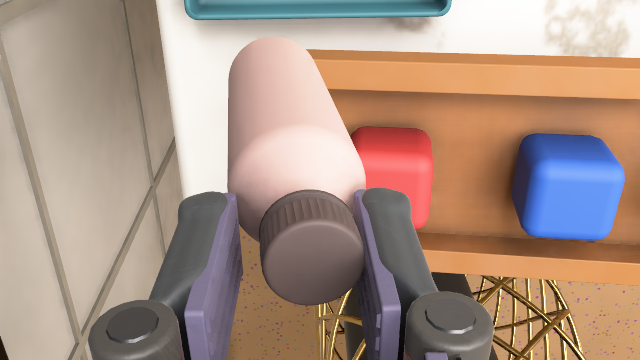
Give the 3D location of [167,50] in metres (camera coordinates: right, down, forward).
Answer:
(-0.115, -0.098, 0.439)

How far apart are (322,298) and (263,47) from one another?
116 mm

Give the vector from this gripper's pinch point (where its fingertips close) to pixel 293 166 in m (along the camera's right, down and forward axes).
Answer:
(-0.001, -0.023, 0.000)

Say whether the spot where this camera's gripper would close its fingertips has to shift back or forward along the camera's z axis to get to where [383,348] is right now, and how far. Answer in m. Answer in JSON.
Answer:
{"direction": "back", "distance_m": 0.026}

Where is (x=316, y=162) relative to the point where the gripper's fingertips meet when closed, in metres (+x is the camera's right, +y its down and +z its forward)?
(0.005, -0.024, 0.002)

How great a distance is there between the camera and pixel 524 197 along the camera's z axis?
13.38 inches

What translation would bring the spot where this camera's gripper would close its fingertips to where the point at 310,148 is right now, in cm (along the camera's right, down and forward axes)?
(0.3, -2.8, 0.3)

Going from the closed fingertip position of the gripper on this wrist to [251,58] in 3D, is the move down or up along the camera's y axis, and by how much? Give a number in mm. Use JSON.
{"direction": "up", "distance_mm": 63}

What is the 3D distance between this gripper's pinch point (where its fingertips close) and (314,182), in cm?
2.0

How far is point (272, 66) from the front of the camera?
18.8cm

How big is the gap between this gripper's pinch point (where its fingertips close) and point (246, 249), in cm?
151.7

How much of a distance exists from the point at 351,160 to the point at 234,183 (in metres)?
0.029

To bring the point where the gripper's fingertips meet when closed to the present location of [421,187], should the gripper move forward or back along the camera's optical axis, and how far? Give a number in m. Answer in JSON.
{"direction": "forward", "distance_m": 0.201}

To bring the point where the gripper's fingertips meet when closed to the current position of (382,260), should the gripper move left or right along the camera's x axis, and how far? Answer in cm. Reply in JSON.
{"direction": "right", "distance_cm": 1.8}

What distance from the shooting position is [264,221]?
5.03 inches

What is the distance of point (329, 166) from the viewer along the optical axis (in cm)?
13.8

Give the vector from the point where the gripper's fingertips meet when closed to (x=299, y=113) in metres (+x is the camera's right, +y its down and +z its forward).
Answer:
(0.000, -0.037, 0.015)

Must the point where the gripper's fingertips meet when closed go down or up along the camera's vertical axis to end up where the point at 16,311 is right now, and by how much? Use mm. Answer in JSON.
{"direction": "down", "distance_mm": 110}

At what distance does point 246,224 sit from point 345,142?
0.105 ft

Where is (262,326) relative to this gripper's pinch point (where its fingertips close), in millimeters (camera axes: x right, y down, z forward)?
(-169, 425, 1629)
